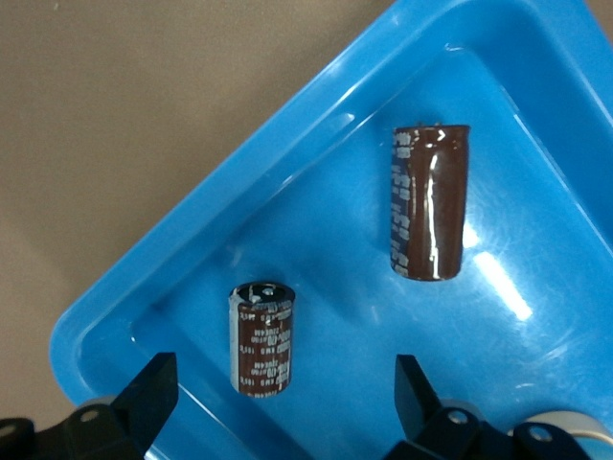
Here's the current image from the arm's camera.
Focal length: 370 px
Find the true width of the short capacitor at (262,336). 0.027 m
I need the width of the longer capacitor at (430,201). 0.029 m
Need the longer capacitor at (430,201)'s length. 0.060 m
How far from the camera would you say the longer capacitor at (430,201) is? 0.139 m
